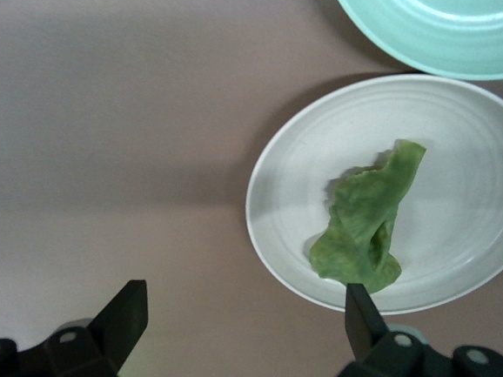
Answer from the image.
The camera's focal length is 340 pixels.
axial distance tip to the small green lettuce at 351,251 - 2.9in.
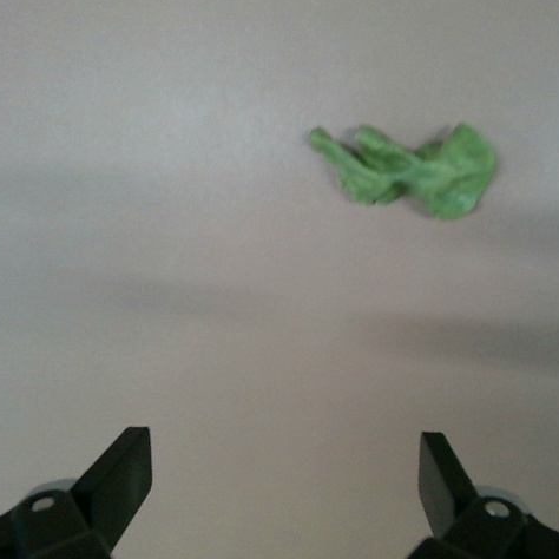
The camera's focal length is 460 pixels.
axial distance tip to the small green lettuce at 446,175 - 6.5in.
